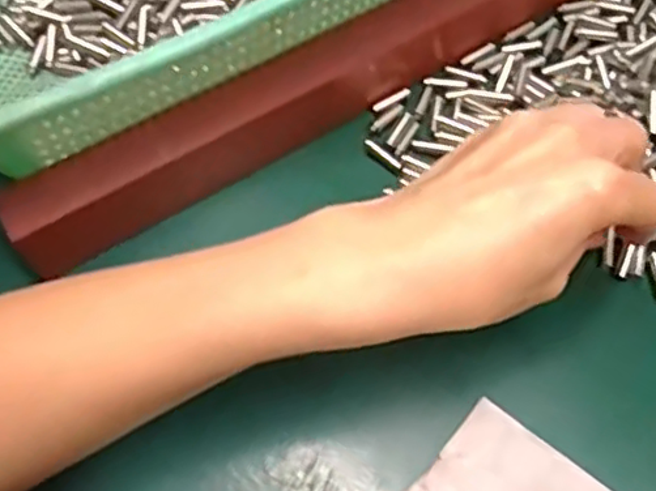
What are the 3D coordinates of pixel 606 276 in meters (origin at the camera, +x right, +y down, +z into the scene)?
(0.119, 0.012, 0.312)

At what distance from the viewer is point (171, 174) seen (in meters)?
0.310

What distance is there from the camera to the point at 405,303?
23.4 cm

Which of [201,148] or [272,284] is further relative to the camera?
[201,148]

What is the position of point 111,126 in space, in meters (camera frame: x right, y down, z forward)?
(-0.090, -0.051, 0.308)

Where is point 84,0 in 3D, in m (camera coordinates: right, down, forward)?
(-0.122, -0.124, 0.366)

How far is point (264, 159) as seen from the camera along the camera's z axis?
0.343 meters

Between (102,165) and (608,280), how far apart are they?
21.6cm

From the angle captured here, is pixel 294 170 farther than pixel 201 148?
Yes

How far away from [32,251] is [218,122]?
89mm

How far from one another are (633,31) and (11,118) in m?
0.297

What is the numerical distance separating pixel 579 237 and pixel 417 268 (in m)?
0.053

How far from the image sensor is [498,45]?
1.208 feet

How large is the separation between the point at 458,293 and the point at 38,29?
257 mm

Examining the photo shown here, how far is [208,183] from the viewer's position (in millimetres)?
332

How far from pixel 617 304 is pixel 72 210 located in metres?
0.226

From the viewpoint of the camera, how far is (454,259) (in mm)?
233

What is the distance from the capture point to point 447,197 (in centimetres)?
24.2

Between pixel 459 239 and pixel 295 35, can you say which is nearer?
pixel 459 239

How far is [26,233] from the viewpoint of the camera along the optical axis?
28.8 cm

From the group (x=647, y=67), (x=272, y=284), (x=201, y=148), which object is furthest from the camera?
(x=647, y=67)

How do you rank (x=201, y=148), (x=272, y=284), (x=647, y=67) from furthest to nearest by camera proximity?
(x=647, y=67)
(x=201, y=148)
(x=272, y=284)

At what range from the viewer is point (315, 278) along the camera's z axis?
23.0 centimetres
